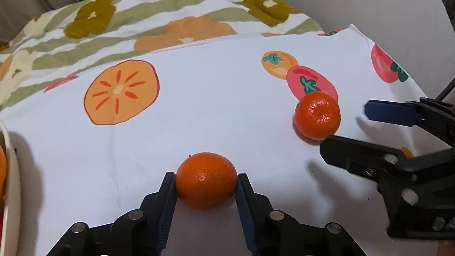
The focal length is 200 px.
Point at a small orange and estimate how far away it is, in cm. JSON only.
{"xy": [206, 188], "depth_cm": 10.1}
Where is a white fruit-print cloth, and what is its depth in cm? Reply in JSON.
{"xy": [208, 111], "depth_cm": 16.3}
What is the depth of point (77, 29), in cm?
57.3
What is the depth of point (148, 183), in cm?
13.1
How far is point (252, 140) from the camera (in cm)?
14.9
